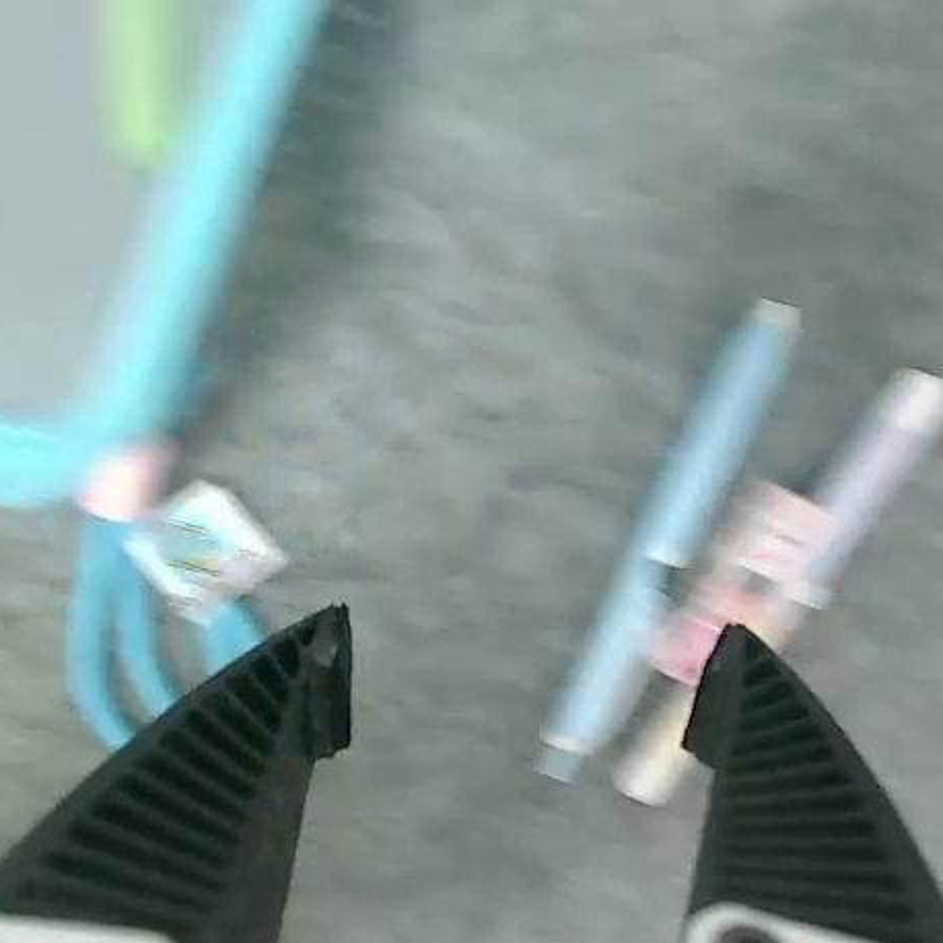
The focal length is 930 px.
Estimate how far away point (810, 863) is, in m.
0.085
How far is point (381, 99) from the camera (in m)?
0.229
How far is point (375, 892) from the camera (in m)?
0.282
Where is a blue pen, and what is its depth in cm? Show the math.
Position in the image: (602, 690)
Edge pixels: (558, 779), (777, 302)
Apparent size = √((777 - 558)² + (779 - 302)²) = 525 px
Actual size ≈ 15.0 cm
Distance = focal length · actual size / apparent size = 930 · 15.0 / 525 = 26.6 cm
